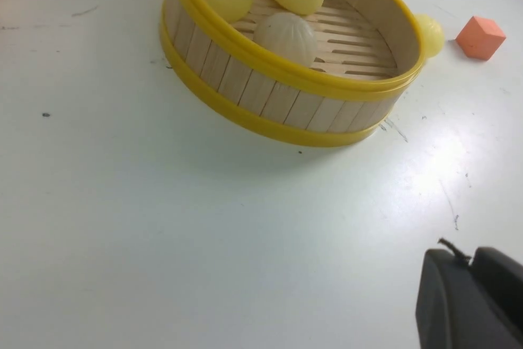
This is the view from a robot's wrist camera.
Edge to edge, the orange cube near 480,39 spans 2 in.
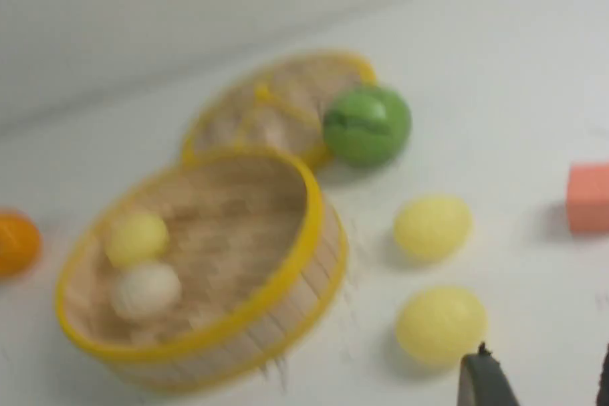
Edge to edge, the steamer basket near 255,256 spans 8 in.
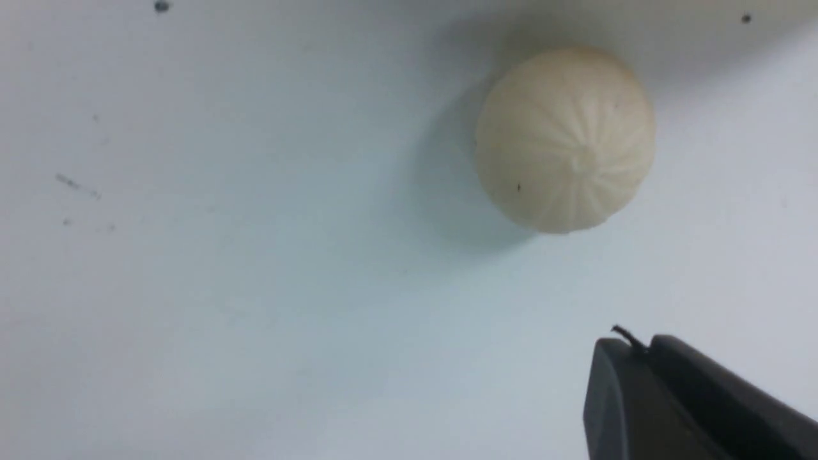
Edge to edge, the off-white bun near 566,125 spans 2 in.
